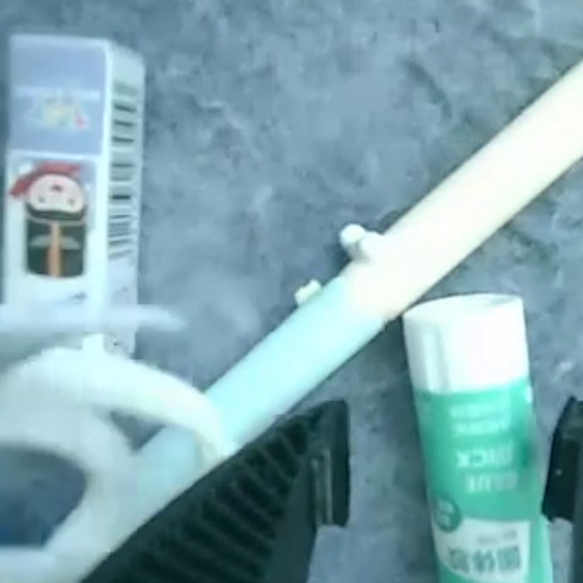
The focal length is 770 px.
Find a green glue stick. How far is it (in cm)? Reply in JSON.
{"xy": [480, 458], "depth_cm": 12.1}
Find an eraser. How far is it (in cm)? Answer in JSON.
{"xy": [71, 183], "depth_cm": 11.9}
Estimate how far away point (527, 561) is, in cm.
12.4
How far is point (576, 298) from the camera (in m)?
0.136
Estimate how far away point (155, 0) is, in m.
0.131
